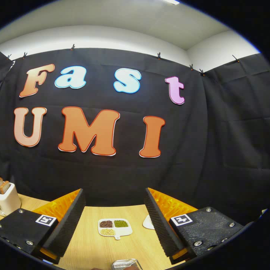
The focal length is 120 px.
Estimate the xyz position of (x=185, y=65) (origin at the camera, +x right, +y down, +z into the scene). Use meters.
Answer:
(0.554, -0.812, 0.991)

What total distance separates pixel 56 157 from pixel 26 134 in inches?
11.41

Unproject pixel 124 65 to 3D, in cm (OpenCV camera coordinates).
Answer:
(-5.3, -57.6, 75.9)

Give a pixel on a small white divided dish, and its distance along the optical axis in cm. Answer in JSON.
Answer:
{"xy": [115, 228], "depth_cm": 39.3}

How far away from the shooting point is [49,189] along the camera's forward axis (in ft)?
1.99

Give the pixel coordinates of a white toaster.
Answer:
(4, 199)

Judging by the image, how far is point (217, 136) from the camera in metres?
0.84

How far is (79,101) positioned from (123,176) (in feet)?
1.99

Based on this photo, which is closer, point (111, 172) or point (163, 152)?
point (111, 172)

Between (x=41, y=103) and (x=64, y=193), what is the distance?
712 millimetres

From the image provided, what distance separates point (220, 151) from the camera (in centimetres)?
79.9

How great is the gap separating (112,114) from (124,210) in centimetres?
67.6

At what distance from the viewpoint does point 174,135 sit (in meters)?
0.83

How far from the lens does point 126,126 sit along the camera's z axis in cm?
74.6

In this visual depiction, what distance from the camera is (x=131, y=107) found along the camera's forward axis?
757 mm

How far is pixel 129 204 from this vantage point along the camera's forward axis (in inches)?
29.26

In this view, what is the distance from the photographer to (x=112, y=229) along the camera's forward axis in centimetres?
38.1

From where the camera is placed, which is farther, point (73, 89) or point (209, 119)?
point (209, 119)
